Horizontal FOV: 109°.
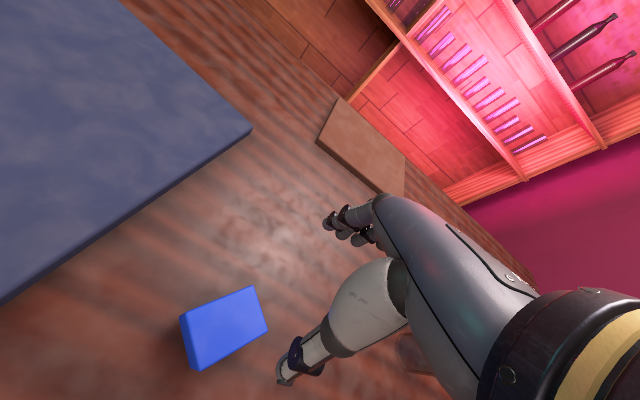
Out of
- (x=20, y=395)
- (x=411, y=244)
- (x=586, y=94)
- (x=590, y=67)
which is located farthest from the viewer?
(x=586, y=94)

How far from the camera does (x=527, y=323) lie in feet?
0.175

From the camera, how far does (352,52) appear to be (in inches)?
74.45

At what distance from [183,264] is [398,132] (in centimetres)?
231.5

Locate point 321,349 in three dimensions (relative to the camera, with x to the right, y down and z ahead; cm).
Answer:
(0.1, 7.7, 11.8)

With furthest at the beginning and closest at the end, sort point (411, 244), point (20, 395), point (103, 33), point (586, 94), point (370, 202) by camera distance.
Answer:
point (586, 94)
point (103, 33)
point (20, 395)
point (370, 202)
point (411, 244)

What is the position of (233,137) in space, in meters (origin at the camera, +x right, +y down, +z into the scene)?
(-0.154, -0.111, 0.410)

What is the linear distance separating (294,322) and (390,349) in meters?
0.217

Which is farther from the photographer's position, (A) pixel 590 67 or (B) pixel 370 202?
(A) pixel 590 67

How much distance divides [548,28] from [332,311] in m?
2.355

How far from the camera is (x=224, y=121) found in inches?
16.27

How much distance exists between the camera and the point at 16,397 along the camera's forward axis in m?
0.192

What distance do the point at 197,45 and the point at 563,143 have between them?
256.7 centimetres

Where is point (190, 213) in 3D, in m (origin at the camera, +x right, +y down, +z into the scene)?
(-0.190, 0.020, 0.337)

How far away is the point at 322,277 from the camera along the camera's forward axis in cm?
42.2

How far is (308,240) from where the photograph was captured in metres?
0.441

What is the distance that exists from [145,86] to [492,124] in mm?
2463

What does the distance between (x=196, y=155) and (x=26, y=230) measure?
7.42 inches

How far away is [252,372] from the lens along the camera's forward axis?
29.6 cm

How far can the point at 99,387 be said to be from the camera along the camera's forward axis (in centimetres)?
22.0

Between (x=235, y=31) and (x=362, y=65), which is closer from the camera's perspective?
(x=235, y=31)

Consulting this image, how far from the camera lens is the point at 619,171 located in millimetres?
1652

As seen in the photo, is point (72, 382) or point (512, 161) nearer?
point (72, 382)
